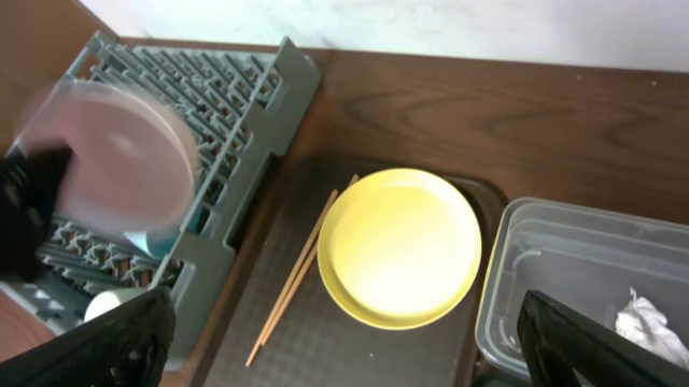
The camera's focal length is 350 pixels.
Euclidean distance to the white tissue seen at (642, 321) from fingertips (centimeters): 33.4
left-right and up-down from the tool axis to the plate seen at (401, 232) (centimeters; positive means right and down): +6.9, +14.5
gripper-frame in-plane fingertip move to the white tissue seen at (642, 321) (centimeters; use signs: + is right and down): +25.5, +15.2
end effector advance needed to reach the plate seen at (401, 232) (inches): 11.3
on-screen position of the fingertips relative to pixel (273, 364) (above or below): above
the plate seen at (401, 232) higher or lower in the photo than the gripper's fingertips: higher
